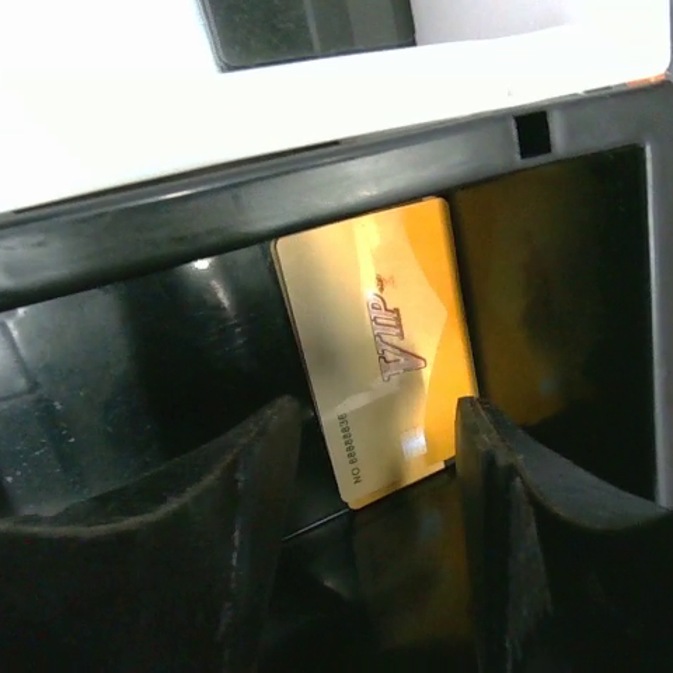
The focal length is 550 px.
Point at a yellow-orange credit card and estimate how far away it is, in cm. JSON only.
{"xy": [369, 279], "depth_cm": 16.2}
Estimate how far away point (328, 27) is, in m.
0.14
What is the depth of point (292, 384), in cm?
16.2
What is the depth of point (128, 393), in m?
0.14
